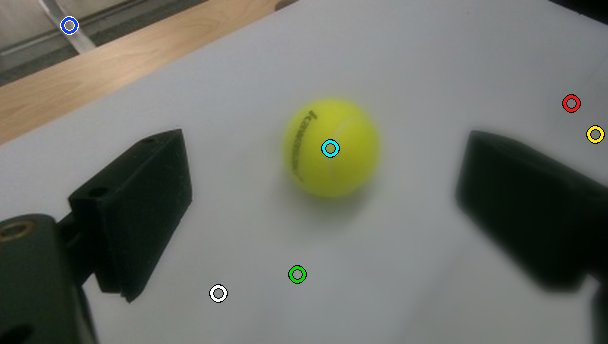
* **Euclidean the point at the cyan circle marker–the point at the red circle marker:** 28.1 cm
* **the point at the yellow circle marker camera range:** 28.3 cm
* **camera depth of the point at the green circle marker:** 19.7 cm
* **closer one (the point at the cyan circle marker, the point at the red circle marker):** the point at the cyan circle marker
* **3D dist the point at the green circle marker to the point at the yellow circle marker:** 30.3 cm
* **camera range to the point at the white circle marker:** 18.8 cm
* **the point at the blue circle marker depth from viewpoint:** 129.8 cm
